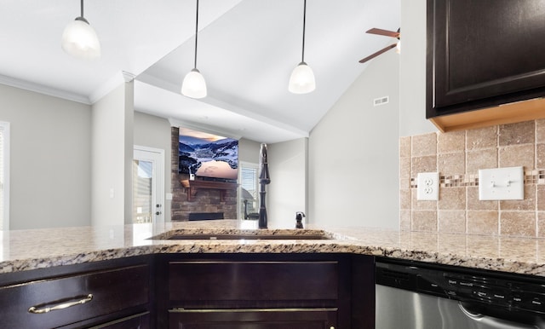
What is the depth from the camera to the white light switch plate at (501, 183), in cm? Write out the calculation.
Edge pixels: (478, 183), (524, 183)
Physical size across the line of sight ≈ 17.1 cm
Size in the image = 524 - 478 = 46 px
Focal length ≈ 310 px
Depth = focal length * physical size / size in the image = 310 * 17.1 / 46 = 115.2 cm
